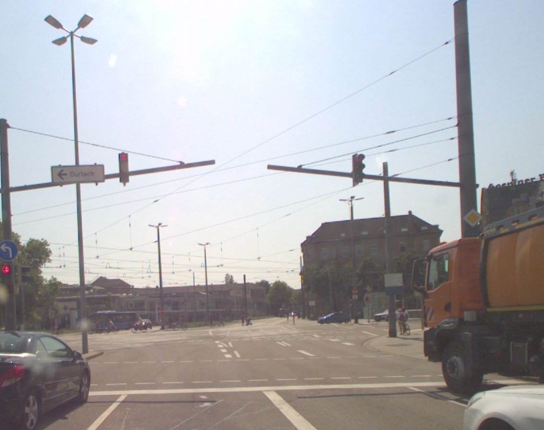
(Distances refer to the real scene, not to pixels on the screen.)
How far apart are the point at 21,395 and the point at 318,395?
228 inches

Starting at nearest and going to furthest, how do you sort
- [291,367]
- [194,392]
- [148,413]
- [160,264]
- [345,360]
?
[148,413], [194,392], [291,367], [345,360], [160,264]

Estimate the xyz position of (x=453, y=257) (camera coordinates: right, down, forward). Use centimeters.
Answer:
(345, 93, 1039)

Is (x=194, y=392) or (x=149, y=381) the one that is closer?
(x=194, y=392)

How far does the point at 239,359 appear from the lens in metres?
17.3

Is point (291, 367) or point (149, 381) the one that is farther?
point (291, 367)

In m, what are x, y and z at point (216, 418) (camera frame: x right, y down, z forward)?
(-0.80, 2.93, 6.54)

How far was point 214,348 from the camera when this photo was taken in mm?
23182

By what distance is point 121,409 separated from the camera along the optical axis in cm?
700

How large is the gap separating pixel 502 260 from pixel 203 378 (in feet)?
22.2

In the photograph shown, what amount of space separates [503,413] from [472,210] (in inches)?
606

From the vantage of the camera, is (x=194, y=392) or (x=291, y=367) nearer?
(x=194, y=392)

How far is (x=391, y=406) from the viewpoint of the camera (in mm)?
8063

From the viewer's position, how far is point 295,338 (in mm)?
29847

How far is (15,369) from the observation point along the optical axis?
207 inches

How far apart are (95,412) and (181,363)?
8.85m

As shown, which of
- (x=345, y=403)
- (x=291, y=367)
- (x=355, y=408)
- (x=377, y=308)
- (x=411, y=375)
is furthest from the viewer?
(x=377, y=308)

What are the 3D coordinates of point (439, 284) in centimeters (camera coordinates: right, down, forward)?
(339, 152, 1087)

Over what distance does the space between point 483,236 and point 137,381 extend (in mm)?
7760

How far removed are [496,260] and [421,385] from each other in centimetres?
329

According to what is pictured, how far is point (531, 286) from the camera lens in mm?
8050

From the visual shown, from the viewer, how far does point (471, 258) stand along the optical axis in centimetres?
1023

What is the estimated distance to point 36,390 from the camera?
5.65 m
